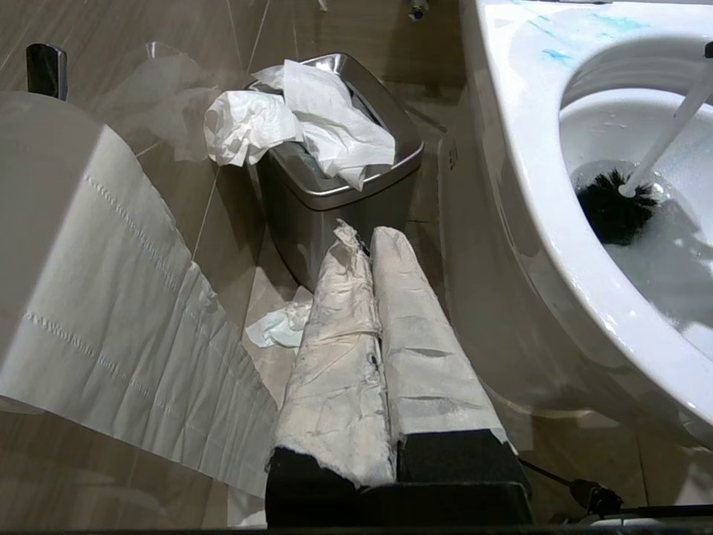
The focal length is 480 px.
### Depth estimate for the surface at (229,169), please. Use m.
Approx. 0.64 metres.

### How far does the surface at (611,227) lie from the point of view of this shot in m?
Approx. 0.62 metres.

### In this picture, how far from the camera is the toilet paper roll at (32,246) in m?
Approx. 0.15 metres.

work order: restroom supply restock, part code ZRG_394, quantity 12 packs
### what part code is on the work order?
the part code is ZRG_394.

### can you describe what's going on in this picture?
it's a bathroom seen from above, with a gripper wrapped in pale, worn tape reaching in from the bottom. a white toilet is on the right with a brush in its bowl, and a bin with crumpled paper on top sits near the middle. a long sheet of toilet paper hangs on the left.

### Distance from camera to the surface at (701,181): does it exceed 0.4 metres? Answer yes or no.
Yes.

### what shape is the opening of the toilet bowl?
it's a rounded oval.

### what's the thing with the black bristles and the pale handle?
it's a toilet brush.

